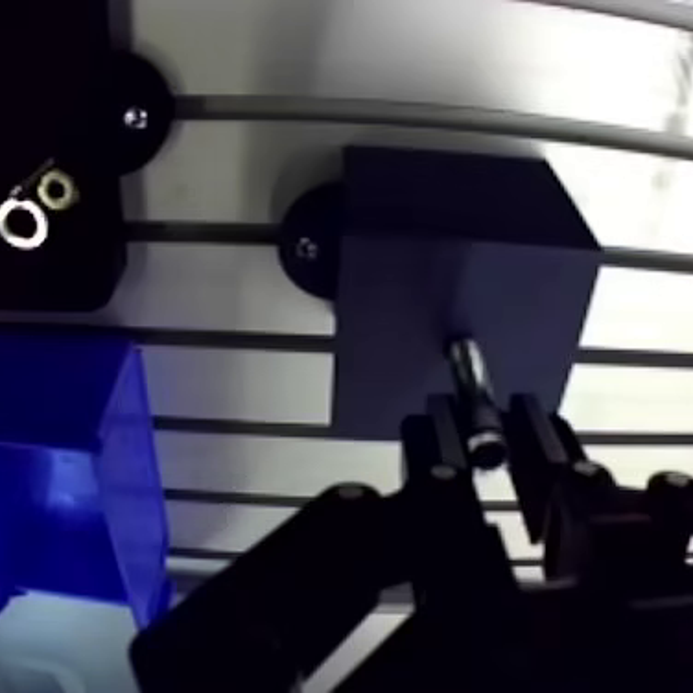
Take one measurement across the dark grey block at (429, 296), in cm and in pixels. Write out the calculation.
True size ≈ 7.2 cm
Edges: (338, 291), (587, 306)
Apparent size = sqrt((587 - 338)^2 + (306 - 291)^2) = 249 px
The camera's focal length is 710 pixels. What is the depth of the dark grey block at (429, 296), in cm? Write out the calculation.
Distance = focal length * true size / apparent size = 710 * 7.2 / 249 = 20.5 cm
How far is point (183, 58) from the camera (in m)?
0.222
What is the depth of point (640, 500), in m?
0.127
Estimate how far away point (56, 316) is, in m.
0.286
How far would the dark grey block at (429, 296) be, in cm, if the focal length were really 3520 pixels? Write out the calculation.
Distance = focal length * true size / apparent size = 3520 * 7.2 / 249 = 101.8 cm
